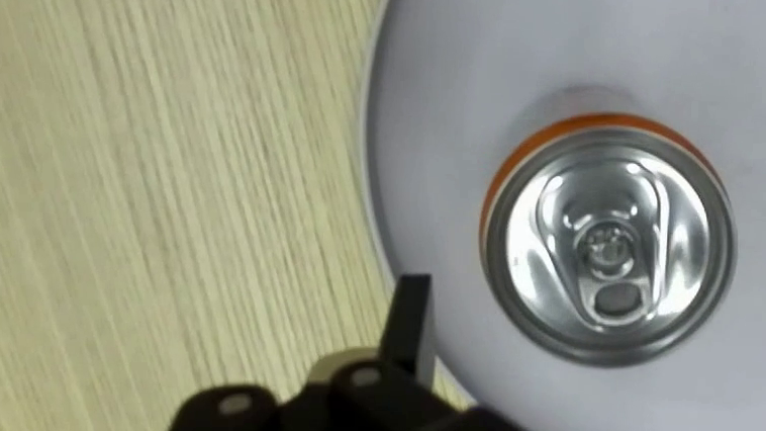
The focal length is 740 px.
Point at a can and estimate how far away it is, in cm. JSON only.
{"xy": [605, 223], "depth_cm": 15.7}
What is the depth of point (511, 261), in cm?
16.2
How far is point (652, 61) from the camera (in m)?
0.250
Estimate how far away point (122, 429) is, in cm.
29.1
